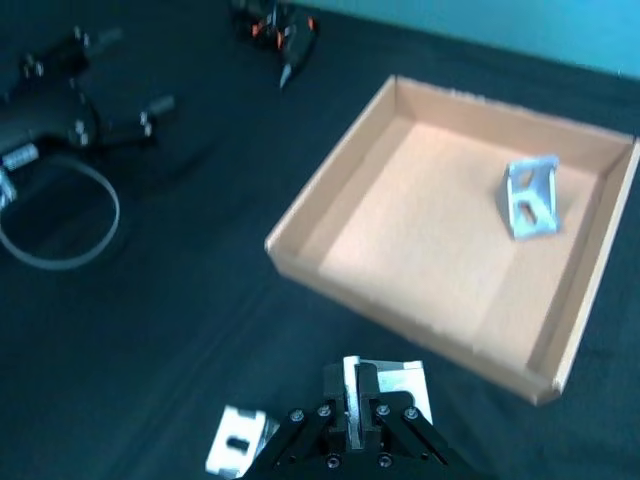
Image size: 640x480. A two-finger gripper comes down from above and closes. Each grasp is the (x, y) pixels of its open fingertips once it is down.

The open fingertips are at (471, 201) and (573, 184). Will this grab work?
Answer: Yes

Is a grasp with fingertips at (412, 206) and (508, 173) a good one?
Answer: No

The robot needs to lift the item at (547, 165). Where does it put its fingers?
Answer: [[489, 207], [563, 194]]

